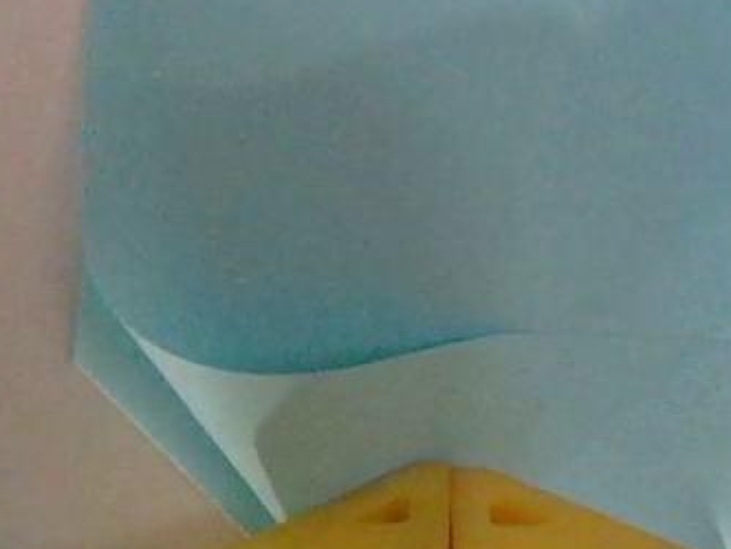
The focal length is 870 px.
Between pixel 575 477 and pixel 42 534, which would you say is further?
pixel 575 477

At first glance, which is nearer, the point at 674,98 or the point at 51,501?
the point at 51,501

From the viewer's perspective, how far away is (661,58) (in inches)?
3.75

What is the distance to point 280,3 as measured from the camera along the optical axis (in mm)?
74

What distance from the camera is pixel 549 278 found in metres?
0.096

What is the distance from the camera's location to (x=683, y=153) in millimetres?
101

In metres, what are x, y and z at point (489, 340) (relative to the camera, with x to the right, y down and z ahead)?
(0.014, 0.007, 0.095)

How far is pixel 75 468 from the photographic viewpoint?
0.077 metres

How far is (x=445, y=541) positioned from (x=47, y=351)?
3.7cm

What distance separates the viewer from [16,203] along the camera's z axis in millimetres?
69

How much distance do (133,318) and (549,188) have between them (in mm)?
45

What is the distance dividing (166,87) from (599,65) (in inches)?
1.85

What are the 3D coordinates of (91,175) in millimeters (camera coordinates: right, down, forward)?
(-22, -8, 71)

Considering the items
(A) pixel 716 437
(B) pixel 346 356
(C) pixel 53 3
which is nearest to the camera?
(C) pixel 53 3

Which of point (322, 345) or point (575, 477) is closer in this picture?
point (322, 345)

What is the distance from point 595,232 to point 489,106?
0.070ft

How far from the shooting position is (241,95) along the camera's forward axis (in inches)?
2.94

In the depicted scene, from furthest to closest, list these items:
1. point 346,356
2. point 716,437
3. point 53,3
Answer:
point 716,437 > point 346,356 > point 53,3

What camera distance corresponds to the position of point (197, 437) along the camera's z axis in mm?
82

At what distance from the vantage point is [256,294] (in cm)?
8.1

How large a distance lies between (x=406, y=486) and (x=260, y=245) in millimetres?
28

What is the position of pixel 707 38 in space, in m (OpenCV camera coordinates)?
(0.040, -0.028, 0.098)
